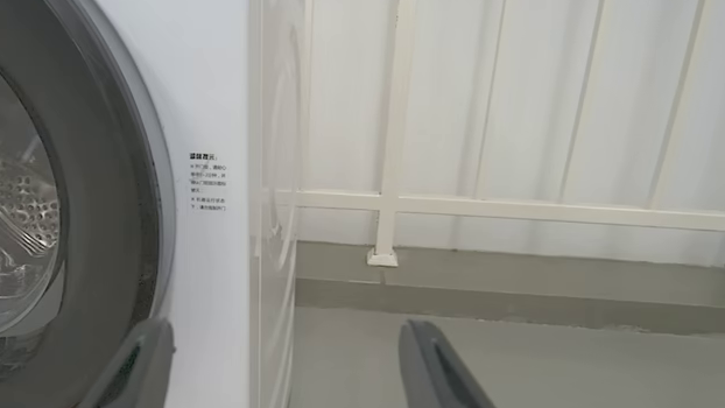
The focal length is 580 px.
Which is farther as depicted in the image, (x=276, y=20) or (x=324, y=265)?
(x=324, y=265)

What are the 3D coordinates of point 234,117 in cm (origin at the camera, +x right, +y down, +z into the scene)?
(-9.7, -6.5, 43.6)

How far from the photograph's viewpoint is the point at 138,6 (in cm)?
41.5

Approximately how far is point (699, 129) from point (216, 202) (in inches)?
52.42

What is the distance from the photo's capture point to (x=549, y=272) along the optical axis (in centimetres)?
145.5

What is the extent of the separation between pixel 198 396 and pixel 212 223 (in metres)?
0.170

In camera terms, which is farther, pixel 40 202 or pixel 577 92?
pixel 577 92

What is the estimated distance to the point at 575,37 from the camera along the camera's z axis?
1398mm

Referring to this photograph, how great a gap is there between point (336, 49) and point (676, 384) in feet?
3.190

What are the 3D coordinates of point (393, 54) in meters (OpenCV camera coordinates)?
(0.061, -0.328, 1.367)

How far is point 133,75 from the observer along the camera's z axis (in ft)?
1.377

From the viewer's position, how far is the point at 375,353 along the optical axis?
1.126 meters

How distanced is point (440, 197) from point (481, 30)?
14.68 inches

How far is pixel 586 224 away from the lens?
153.7 centimetres

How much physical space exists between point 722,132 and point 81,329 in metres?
1.465

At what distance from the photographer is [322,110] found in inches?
54.94

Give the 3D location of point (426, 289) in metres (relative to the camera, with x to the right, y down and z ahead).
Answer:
(0.141, 0.197, 1.322)

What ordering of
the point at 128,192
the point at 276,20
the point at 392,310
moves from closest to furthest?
the point at 128,192 → the point at 276,20 → the point at 392,310

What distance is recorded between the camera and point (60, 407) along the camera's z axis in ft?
1.497

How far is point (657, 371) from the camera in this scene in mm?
1167

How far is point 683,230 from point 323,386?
3.119 ft

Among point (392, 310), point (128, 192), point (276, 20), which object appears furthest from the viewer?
point (392, 310)
